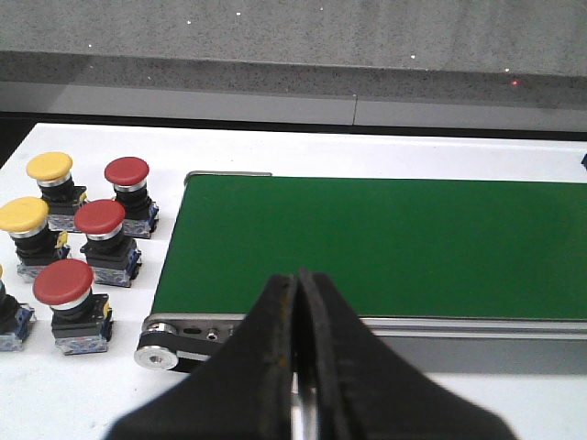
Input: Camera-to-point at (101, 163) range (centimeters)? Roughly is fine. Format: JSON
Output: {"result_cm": 53}
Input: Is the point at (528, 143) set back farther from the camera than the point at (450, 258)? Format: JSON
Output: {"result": true}
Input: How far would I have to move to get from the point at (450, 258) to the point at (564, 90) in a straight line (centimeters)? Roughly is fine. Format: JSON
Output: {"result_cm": 34}
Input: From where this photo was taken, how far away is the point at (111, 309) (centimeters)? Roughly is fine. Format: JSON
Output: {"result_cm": 36}
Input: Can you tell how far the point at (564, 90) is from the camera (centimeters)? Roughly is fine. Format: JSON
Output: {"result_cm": 55}
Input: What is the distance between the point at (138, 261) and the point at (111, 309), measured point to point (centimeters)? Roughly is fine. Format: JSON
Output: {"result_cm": 6}
